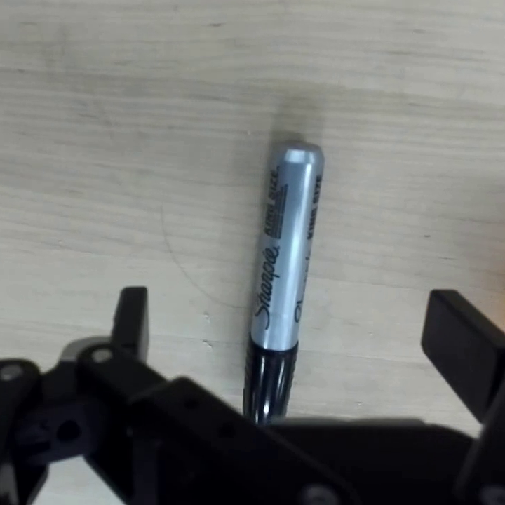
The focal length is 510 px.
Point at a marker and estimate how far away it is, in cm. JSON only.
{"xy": [296, 158], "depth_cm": 19.8}
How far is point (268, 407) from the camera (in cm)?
24.4
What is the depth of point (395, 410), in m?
0.273
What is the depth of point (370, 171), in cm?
21.8
